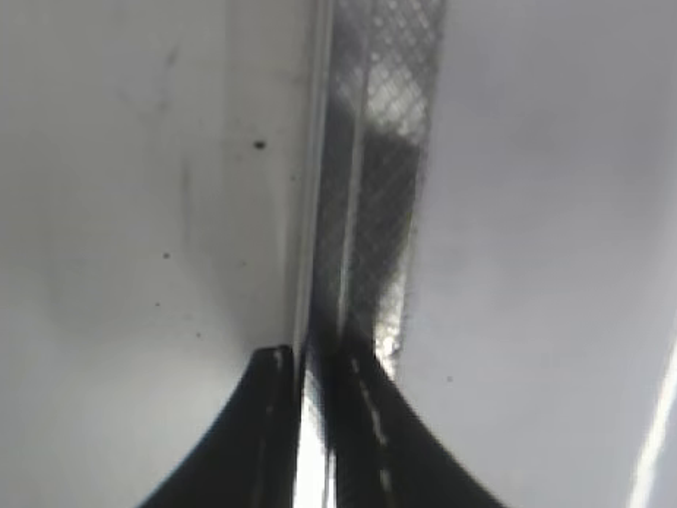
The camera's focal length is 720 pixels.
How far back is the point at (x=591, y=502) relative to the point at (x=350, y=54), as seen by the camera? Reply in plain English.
I'd say 1.6 in.
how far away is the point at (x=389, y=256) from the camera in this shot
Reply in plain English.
About 4.7 in from the camera.
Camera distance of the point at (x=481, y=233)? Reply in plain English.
Estimated at 4.8 in.
